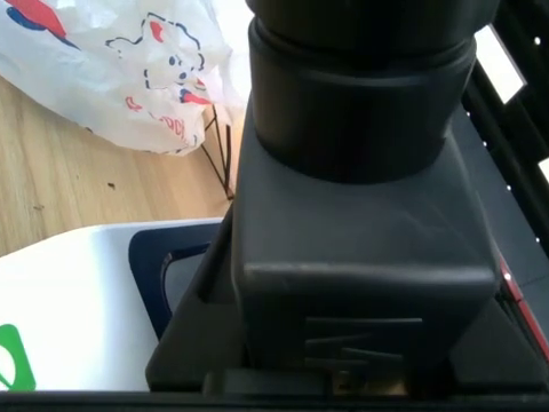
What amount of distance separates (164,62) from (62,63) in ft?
0.165

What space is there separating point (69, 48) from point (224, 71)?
9.8 cm

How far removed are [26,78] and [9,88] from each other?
0.063 ft

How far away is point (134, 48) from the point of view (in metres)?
0.184

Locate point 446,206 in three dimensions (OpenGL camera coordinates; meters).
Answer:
(0.028, 0.000, -0.059)

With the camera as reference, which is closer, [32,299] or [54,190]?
[32,299]

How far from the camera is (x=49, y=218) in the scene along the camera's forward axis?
0.554 feet

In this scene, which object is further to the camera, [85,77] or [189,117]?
[189,117]

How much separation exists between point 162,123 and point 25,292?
17.7 cm

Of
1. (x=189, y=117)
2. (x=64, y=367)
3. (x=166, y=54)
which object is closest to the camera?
(x=64, y=367)

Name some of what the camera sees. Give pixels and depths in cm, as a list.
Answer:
- bag [104,69]: 18.2 cm
- scanner [47,309]: 8.5 cm

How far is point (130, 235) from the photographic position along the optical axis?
0.105 metres

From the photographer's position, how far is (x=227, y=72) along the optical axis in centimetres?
24.7

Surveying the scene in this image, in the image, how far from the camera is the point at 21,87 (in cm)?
17.3

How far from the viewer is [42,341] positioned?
0.083 metres

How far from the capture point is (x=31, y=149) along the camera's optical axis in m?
0.177

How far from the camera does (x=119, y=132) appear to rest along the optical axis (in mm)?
224

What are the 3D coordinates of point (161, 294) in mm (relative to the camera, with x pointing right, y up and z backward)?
(-31, -25, -106)
